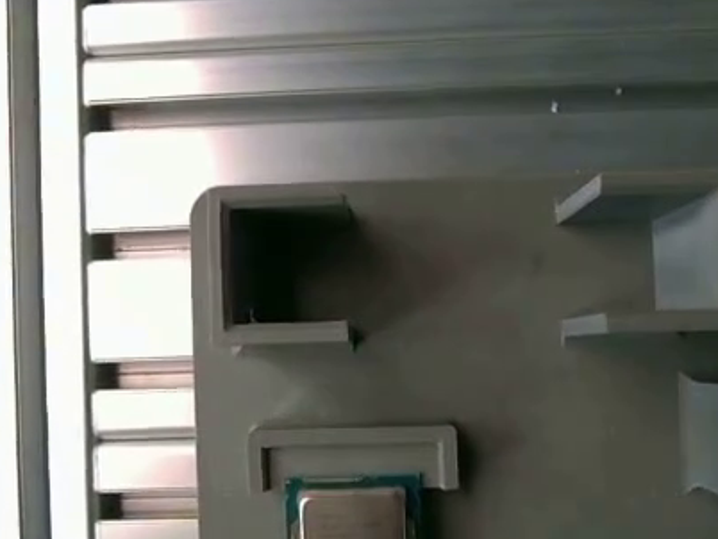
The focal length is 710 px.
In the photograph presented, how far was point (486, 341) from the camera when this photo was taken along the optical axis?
0.205 metres

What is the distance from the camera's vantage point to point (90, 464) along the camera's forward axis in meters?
0.211

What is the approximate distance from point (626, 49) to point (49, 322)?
195 mm

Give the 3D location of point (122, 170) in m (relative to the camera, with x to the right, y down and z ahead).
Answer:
(-0.073, -0.030, 0.219)

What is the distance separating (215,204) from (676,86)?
0.473 ft

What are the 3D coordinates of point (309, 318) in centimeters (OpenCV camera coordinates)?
(-1.4, 1.5, 20.6)

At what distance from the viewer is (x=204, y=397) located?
20.5cm

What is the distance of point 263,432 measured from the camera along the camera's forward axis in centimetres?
19.2

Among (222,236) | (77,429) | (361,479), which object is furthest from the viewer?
(77,429)

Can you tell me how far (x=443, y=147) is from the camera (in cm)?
21.7

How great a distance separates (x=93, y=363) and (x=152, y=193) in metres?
0.055

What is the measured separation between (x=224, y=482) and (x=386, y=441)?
0.051m

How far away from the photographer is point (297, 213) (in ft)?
0.594

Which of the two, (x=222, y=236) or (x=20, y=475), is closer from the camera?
(x=222, y=236)

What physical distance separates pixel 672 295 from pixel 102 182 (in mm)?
170

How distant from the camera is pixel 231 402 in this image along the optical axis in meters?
0.204

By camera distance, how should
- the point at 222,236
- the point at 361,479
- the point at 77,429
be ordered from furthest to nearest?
1. the point at 77,429
2. the point at 361,479
3. the point at 222,236

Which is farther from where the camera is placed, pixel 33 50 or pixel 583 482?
pixel 33 50

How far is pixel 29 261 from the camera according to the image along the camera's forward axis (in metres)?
0.218

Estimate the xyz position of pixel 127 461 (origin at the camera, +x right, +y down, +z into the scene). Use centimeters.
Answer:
(-7.1, 5.9, 21.1)

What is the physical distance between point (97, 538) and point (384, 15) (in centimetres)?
18.3

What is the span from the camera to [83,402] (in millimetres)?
213

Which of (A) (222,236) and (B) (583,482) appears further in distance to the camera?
(B) (583,482)
